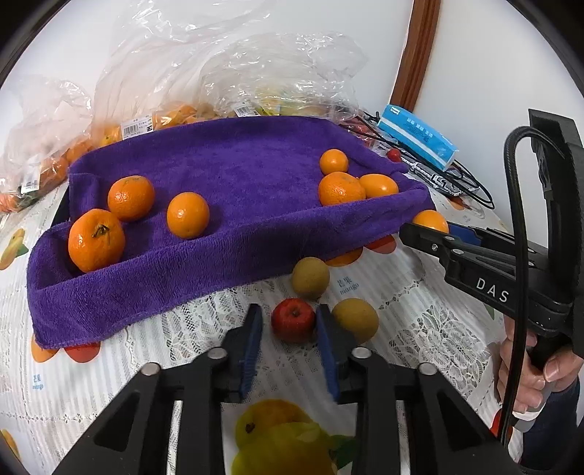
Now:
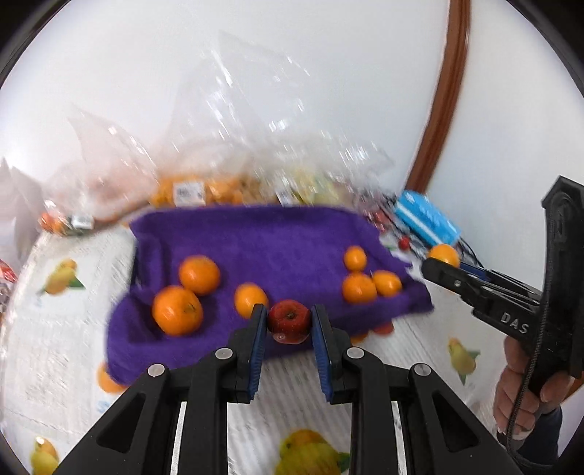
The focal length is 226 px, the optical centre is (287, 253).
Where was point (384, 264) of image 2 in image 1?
[371, 169]
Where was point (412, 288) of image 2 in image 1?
[411, 191]
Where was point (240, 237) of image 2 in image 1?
[190, 157]
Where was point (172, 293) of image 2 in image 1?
[84, 216]
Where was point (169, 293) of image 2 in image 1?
[82, 217]
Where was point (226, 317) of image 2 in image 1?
[159, 241]
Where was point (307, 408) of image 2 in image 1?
[275, 366]
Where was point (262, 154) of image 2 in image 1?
[213, 69]
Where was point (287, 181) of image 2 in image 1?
[244, 93]
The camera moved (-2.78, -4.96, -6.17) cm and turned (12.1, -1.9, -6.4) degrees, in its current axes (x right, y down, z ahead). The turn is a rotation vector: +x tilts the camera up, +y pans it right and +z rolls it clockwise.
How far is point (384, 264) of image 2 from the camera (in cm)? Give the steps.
Match in image 1: (371, 169)
Lens distortion: too large to triangulate
Estimated depth ≈ 29.7 cm
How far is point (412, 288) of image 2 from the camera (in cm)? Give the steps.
Match in image 1: (411, 191)
Lens distortion: too large to triangulate
Estimated depth ≈ 25.2 cm
